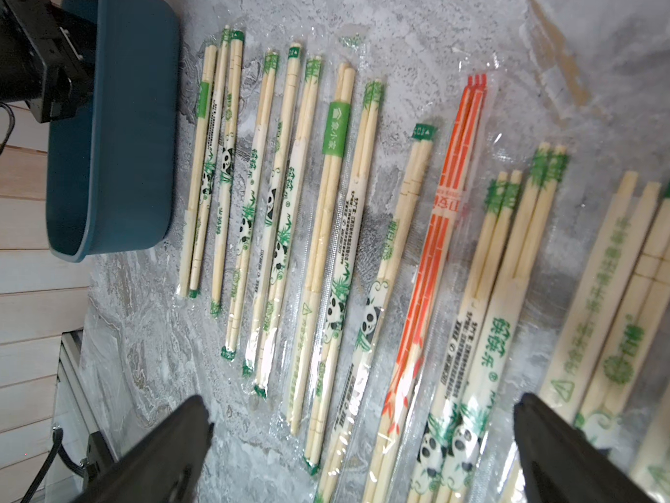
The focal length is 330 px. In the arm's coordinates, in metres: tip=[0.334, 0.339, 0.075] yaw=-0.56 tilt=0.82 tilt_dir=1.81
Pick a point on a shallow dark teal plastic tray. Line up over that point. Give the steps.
Shallow dark teal plastic tray: pixel (112, 148)
Where the gripper would land: (449, 365)
Offset right in the picture: about -0.251 m
Offset up in the picture: about 0.120 m
Picture right, in the arm's axes = (cos(yaw), sin(yaw)) = (cos(-0.56), sin(-0.56)) = (0.847, -0.531)
Picture up, in the arm's axes = (-sin(yaw), cos(yaw)) = (0.531, 0.847)
Move = offset right * picture right + offset up * picture up = -0.251 * (0.847, -0.531) + 0.120 * (0.531, 0.847) = (-0.149, 0.235) m
Target = tip + move = (0.334, 0.339) + (-0.149, 0.235) = (0.185, 0.574) m
Length of the move = sqrt((-0.149)^2 + 0.235^2) = 0.278 m
Lined up before moving (within 0.02 m)? 0.278 >= 0.02, so no
